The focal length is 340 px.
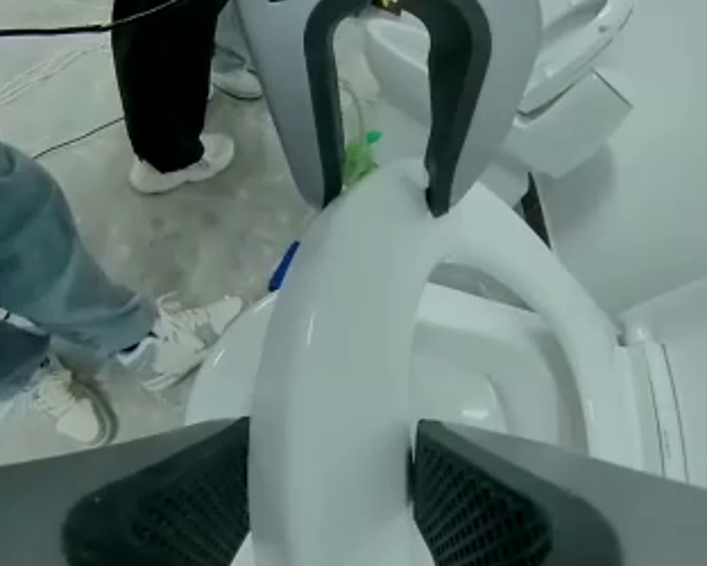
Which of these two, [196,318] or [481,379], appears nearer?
[481,379]

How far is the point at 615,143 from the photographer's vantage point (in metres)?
0.918

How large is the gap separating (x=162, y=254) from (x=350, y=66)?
1285 mm

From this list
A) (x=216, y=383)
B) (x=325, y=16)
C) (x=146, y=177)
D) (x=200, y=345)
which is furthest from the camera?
(x=146, y=177)

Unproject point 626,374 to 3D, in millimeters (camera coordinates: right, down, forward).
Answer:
(351, 123, 372)

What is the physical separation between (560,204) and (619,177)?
26.0cm

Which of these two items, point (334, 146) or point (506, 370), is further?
point (506, 370)

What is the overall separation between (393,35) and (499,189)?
0.612 metres

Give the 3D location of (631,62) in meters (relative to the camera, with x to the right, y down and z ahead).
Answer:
(0.993, -0.759, 0.877)

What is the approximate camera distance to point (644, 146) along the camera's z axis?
0.796m

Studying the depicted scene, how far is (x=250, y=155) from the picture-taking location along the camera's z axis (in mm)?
970

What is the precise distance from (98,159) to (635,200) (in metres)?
1.528

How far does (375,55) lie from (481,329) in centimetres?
84.1

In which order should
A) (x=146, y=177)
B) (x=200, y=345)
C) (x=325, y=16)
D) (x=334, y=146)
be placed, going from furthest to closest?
1. (x=146, y=177)
2. (x=200, y=345)
3. (x=334, y=146)
4. (x=325, y=16)

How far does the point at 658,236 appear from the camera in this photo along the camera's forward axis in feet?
2.315

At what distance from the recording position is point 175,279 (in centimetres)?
73.4

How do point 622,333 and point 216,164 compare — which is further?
point 216,164

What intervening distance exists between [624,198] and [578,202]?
0.195 metres

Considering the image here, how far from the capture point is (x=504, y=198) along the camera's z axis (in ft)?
3.704

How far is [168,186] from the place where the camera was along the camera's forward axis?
2.657 ft

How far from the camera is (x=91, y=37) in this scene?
3.238 ft

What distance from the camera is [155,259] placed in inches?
29.03

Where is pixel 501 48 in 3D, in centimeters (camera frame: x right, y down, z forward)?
(5.3, -8.2, 10.0)
